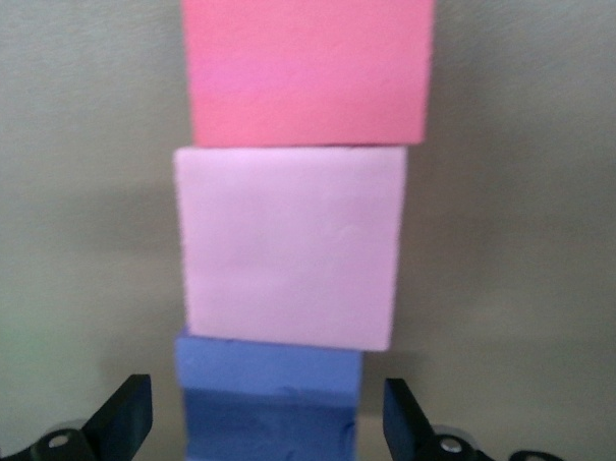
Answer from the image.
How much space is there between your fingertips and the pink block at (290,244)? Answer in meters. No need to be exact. About 0.08 m
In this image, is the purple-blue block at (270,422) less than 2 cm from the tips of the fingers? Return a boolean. False
